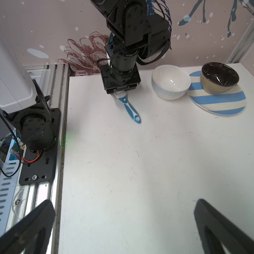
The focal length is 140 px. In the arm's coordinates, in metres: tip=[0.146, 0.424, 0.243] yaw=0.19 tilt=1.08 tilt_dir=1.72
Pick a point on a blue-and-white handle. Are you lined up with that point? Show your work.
Blue-and-white handle: at (130, 108)
Where the gripper would land if lowered straight down: (116, 224)
Offset right in the image ≈ 0.032 m
Offset up in the image ≈ 0.279 m
Image right, in the arm's axes = (cos(yaw), sin(yaw)) = (cos(0.19), sin(0.19)) = (0.982, 0.189)
Image up, in the arm's axes = (-sin(yaw), cos(yaw)) = (-0.189, 0.982)
Move = offset right × image right + offset up × image up = 0.032 × (0.982, 0.189) + 0.279 × (-0.189, 0.982) = (-0.021, 0.280) m
Target = tip + move = (0.146, 0.424) + (-0.021, 0.280) = (0.125, 0.704) m
Length of the move = √((-0.021)² + 0.280²) = 0.281 m
Lined up (within 0.02 m)? 0.281 ≥ 0.02, so no
